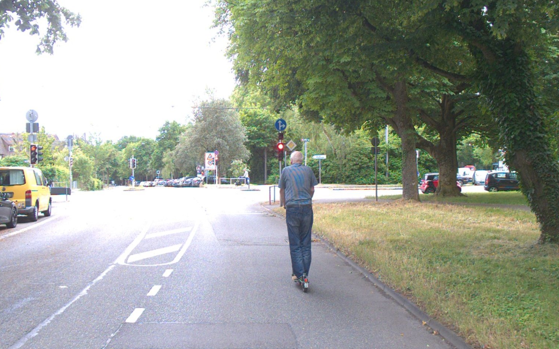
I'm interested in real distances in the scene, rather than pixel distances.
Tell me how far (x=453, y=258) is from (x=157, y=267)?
16.1ft

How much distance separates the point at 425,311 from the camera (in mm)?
6841

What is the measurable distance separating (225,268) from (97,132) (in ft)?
236

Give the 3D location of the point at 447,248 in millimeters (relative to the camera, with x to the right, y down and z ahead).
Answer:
(2859, 1203, 10199)

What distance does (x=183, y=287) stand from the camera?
8395 mm

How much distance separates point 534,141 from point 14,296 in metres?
8.08

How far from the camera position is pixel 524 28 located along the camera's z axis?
8130mm

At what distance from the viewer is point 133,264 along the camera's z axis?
10.6m

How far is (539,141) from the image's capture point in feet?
31.8

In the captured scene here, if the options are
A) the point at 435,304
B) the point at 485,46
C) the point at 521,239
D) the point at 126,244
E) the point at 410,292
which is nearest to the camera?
the point at 435,304

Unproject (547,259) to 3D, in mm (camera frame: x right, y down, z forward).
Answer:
(3845, 1169, 8620)

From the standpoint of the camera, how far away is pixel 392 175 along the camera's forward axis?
61.7 metres

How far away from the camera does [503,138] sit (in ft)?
33.8

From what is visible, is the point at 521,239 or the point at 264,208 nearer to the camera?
the point at 521,239

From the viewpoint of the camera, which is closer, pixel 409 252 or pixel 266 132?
pixel 409 252

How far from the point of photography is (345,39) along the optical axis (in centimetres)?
1070

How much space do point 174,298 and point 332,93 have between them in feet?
48.5

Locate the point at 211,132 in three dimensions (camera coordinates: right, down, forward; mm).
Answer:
(-8420, -4917, 74102)

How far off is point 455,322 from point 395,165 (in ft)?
188

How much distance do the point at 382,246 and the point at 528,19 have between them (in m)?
4.99

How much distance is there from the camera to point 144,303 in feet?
24.1

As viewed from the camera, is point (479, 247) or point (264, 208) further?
point (264, 208)

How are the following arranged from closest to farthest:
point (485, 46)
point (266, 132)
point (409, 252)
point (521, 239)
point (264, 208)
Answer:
point (485, 46)
point (409, 252)
point (521, 239)
point (264, 208)
point (266, 132)
